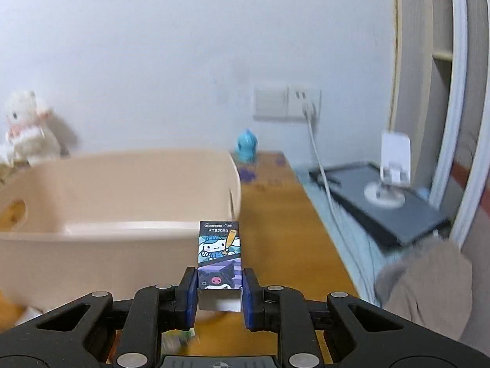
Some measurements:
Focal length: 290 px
Input: If the small carton at (218, 241) is the reference, is the grey cloth at (426, 287) farther from the camera or closer?
Output: Farther.
Input: Okay, so there's the beige bin at (80, 225). Is the small carton at (218, 241) closer to the camera than that, or farther?
Output: Closer.
Input: if the fingers only open to 0.4in, is the small carton at (218, 241) too wide for them? (Y/N)
Output: Y.
Input: If you start at the grey cloth at (426, 287) and move toward the beige bin at (80, 225) in the picture, do you go down or up?
Output: Up.
Input: Relative position in the image: is the grey cloth at (426, 287) right or left of the small carton at (218, 241)?
Output: Right.
Input: Is the small carton at (218, 241) positioned on the right or on the left of the beige bin at (80, 225), as seen in the image?
Output: Right.
